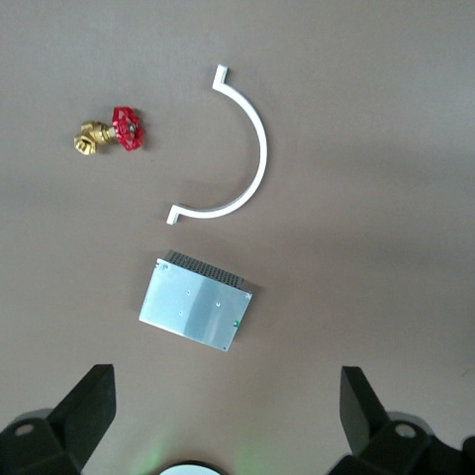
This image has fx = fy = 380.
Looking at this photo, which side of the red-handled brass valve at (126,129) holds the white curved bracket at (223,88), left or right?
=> Right.
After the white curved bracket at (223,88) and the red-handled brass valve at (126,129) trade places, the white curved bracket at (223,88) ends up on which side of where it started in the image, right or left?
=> Left.
